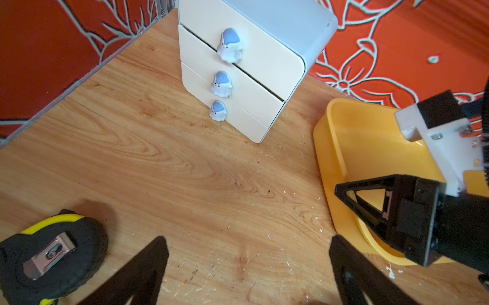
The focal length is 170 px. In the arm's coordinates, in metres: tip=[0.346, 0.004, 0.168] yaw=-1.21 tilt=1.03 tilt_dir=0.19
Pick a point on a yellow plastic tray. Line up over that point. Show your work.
Yellow plastic tray: at (362, 147)
Going straight down, the gripper lands at: (213, 252)
Offset right in the image: about 0.290 m
Offset up in the image: about 0.180 m
Image right, in the arm's axes = (cos(yaw), sin(yaw)) = (cos(-1.21), sin(-1.21)) = (0.353, -0.936)
Image up, in the arm's axes = (-sin(yaw), cos(yaw)) = (0.936, 0.353)
Move = offset right * image right + offset up * image up = 0.290 * (0.353, -0.936) + 0.180 * (0.936, 0.353) = (0.271, -0.208) m
Goal = tip + move = (0.346, 0.004) + (0.271, -0.208) = (0.617, -0.204) m
Length of the move = sqrt(0.271^2 + (-0.208)^2) = 0.342 m
Already lined up (within 0.02 m)? 0.342 >= 0.02, so no
